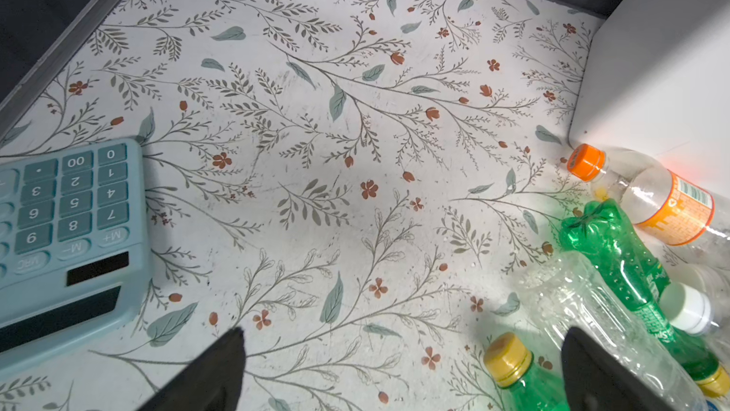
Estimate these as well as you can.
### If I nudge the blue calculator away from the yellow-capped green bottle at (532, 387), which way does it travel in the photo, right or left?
left

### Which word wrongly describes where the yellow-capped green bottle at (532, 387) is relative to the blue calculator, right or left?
left

